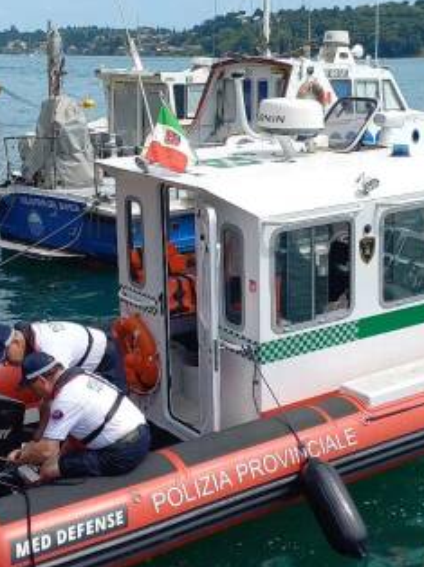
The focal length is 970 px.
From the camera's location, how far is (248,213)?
254 inches

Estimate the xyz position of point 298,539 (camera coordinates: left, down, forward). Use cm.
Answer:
(-60, 177, 688)

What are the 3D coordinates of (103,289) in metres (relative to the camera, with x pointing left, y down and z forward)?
(1.59, 0.08, 14.37)

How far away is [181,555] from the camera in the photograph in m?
6.66

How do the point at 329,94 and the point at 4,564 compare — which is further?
the point at 329,94

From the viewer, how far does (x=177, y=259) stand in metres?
7.78

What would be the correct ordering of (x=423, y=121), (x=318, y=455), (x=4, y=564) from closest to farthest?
1. (x=4, y=564)
2. (x=318, y=455)
3. (x=423, y=121)

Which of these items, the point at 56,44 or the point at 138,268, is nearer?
the point at 138,268

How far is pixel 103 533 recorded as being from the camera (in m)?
5.89

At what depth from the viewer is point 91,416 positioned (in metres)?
6.06

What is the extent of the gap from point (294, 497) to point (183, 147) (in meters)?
2.52

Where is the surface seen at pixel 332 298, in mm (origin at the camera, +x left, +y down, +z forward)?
(-877, 106, 7082)

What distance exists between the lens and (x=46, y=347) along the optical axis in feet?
21.1

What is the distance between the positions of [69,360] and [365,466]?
7.29 ft

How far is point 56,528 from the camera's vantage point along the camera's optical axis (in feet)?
18.9

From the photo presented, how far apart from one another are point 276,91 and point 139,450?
941 centimetres

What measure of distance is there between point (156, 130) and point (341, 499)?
2.89 m

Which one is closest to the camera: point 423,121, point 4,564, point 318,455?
point 4,564

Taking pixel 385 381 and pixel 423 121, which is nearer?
pixel 385 381

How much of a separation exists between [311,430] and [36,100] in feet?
233

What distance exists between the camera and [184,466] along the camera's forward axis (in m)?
6.24

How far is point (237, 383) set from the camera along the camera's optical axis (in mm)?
6979

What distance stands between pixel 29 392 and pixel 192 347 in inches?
51.3
